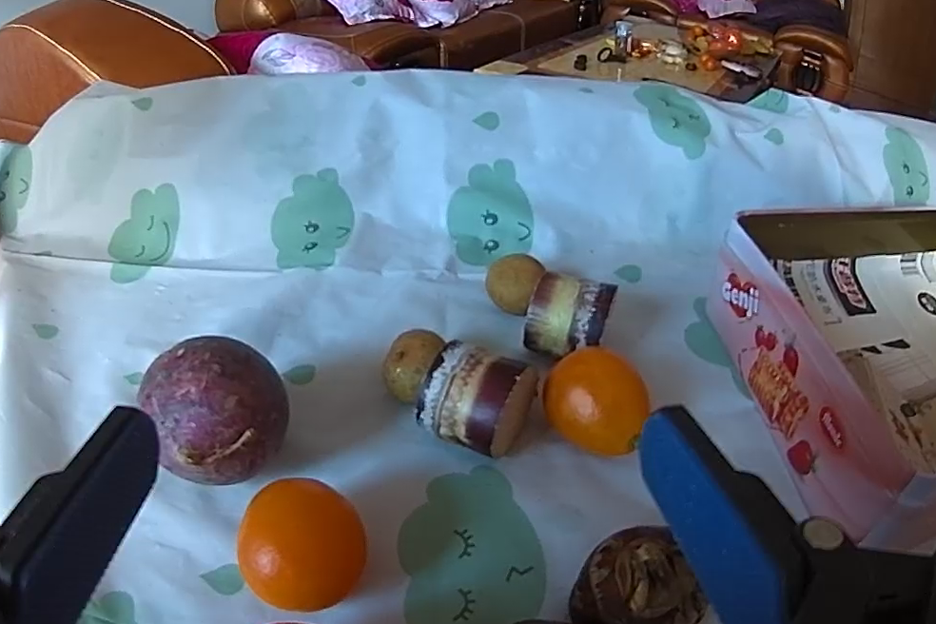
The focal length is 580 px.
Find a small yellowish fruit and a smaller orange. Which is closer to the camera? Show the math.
Small yellowish fruit: pixel (408, 363), depth ≈ 20.1 cm
Smaller orange: pixel (301, 544), depth ≈ 13.4 cm
Depths: 13.4 < 20.1
Answer: smaller orange
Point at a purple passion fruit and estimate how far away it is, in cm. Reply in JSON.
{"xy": [213, 409], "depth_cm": 15.9}
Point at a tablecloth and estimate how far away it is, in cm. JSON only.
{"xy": [318, 166], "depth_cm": 31.3}
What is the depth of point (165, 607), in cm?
13.9
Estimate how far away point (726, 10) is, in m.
2.787
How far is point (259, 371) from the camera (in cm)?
17.4
